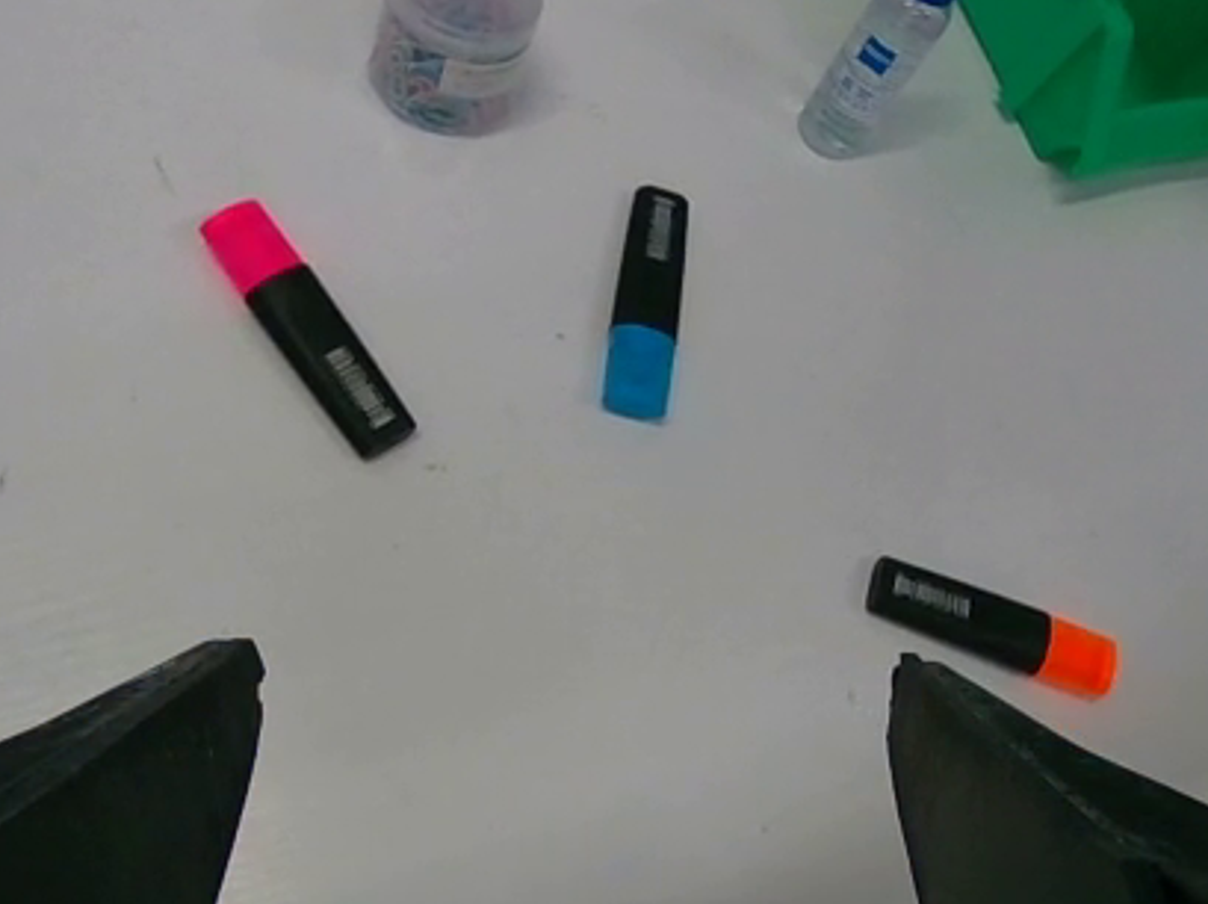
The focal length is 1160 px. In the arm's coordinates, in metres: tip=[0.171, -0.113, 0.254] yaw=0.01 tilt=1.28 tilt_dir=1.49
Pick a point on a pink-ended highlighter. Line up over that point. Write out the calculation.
Pink-ended highlighter: at (305, 323)
Where the gripper would land: (364, 877)
Offset right in the image ≈ -0.039 m
Offset up in the image ≈ 0.185 m
Image right, in the arm's axes = (cos(yaw), sin(yaw)) = (cos(0.01), sin(0.01)) = (1.000, 0.010)
Image up, in the arm's axes = (-sin(yaw), cos(yaw)) = (-0.010, 1.000)
Move = offset right × image right + offset up × image up = -0.039 × (1.000, 0.010) + 0.185 × (-0.010, 1.000) = (-0.041, 0.185) m
Goal = tip + move = (0.171, -0.113) + (-0.041, 0.185) = (0.130, 0.072) m
Length of the move = √((-0.041)² + 0.185²) = 0.189 m
Lined up to begin with (within 0.02 m)? 0.189 ≥ 0.02, so no
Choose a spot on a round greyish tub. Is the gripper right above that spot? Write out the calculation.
Round greyish tub: at (456, 28)
Where the gripper would land: (364, 877)
Offset right in the image ≈ 0.000 m
Offset up in the image ≈ 0.300 m
Image right, in the arm's axes = (cos(yaw), sin(yaw)) = (cos(0.01), sin(0.01)) = (1.000, 0.010)
Image up, in the arm's axes = (-sin(yaw), cos(yaw)) = (-0.010, 1.000)
Move = offset right × image right + offset up × image up = 0.000 × (1.000, 0.010) + 0.300 × (-0.010, 1.000) = (-0.003, 0.300) m
Goal = tip + move = (0.171, -0.113) + (-0.003, 0.300) = (0.168, 0.187) m
Length of the move = √((-0.003)² + 0.300²) = 0.300 m
Lined up (within 0.02 m)? 0.300 ≥ 0.02, so no
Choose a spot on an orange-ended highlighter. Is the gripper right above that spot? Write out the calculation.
Orange-ended highlighter: at (990, 624)
Where the gripper would land: (364, 877)
Offset right in the image ≈ 0.229 m
Offset up in the image ≈ 0.102 m
Image right, in the arm's axes = (cos(yaw), sin(yaw)) = (cos(0.01), sin(0.01)) = (1.000, 0.010)
Image up, in the arm's axes = (-sin(yaw), cos(yaw)) = (-0.010, 1.000)
Move = offset right × image right + offset up × image up = 0.229 × (1.000, 0.010) + 0.102 × (-0.010, 1.000) = (0.228, 0.104) m
Goal = tip + move = (0.171, -0.113) + (0.228, 0.104) = (0.399, -0.009) m
Length of the move = √(0.228² + 0.104²) = 0.251 m
Lined up (within 0.02 m)? 0.251 ≥ 0.02, so no
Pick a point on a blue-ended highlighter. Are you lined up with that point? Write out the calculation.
Blue-ended highlighter: at (645, 302)
Where the gripper would land: (364, 877)
Offset right in the image ≈ 0.087 m
Offset up in the image ≈ 0.220 m
Image right, in the arm's axes = (cos(yaw), sin(yaw)) = (cos(0.01), sin(0.01)) = (1.000, 0.010)
Image up, in the arm's axes = (-sin(yaw), cos(yaw)) = (-0.010, 1.000)
Move = offset right × image right + offset up × image up = 0.087 × (1.000, 0.010) + 0.220 × (-0.010, 1.000) = (0.085, 0.221) m
Goal = tip + move = (0.171, -0.113) + (0.085, 0.221) = (0.256, 0.108) m
Length of the move = √(0.085² + 0.221²) = 0.237 m
Lined up (within 0.02 m)? 0.237 ≥ 0.02, so no
